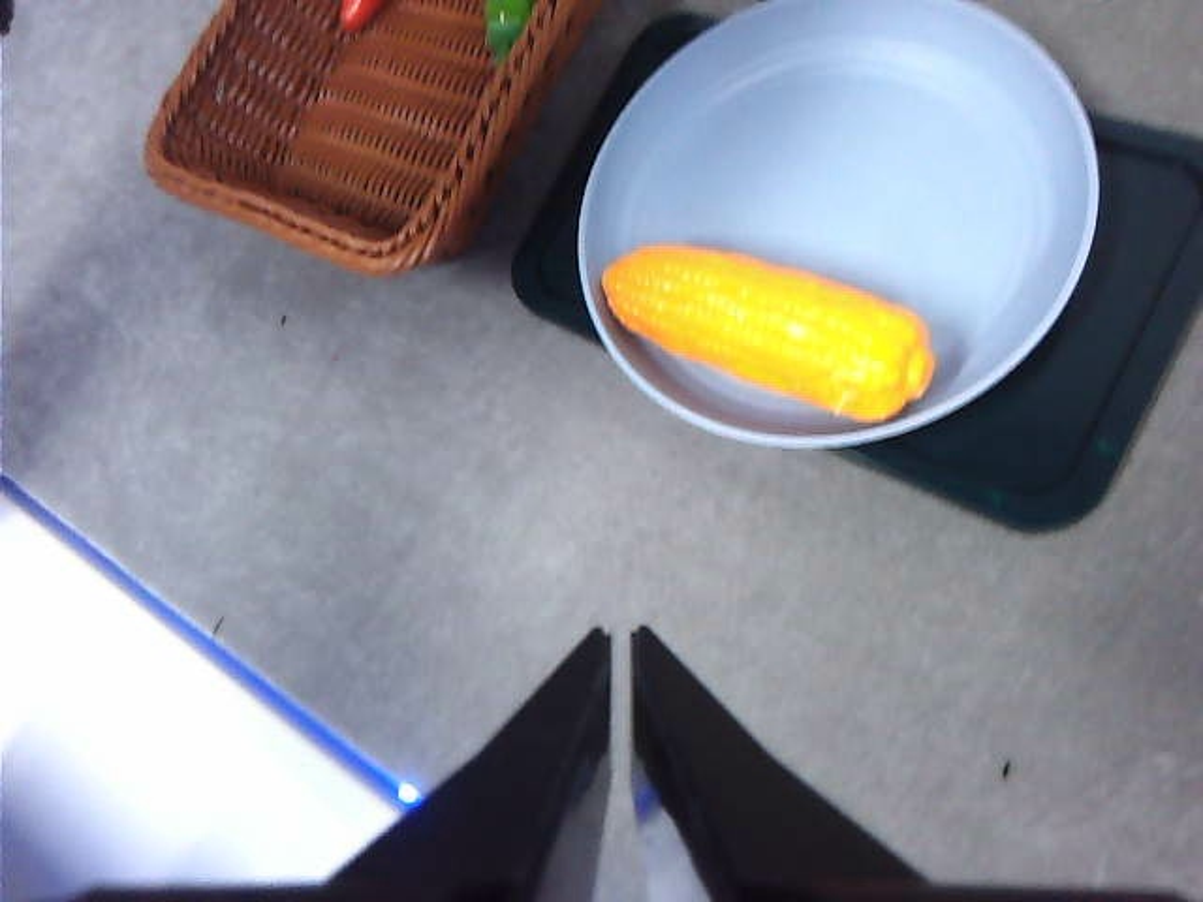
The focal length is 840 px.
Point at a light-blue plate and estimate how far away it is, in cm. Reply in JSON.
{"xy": [903, 132], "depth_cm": 35.9}
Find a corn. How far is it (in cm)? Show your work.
Pixel: (769, 329)
Edge pixels: (607, 267), (929, 380)
Size in the image = √((929 − 607)² + (380 − 267)²) = 341 px
Actual size ≈ 13.9 cm
Distance from the camera = focal length × actual size / size in the image = 840 × 13.9 / 341 = 34.2 cm
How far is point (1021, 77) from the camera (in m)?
0.331
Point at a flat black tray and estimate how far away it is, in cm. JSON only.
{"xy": [1109, 376], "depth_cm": 31.3}
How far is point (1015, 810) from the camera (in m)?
0.288
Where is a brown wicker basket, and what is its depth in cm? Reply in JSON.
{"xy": [359, 141], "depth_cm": 45.4}
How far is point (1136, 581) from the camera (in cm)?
29.5
